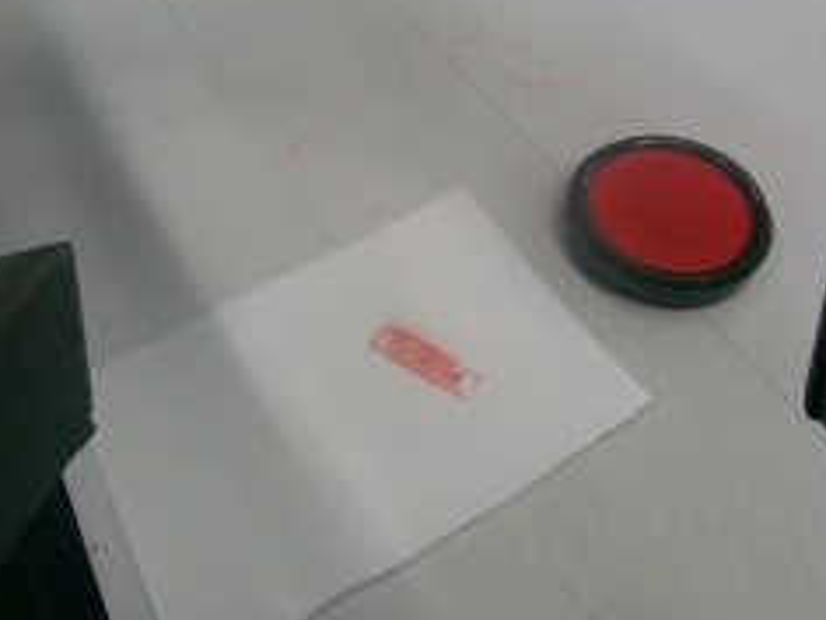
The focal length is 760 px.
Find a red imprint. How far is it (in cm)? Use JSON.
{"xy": [400, 341], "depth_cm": 24.7}
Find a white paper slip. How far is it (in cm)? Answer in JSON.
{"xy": [337, 418], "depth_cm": 23.1}
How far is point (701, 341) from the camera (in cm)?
24.4
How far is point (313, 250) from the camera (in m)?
0.270
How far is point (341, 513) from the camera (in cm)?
21.4
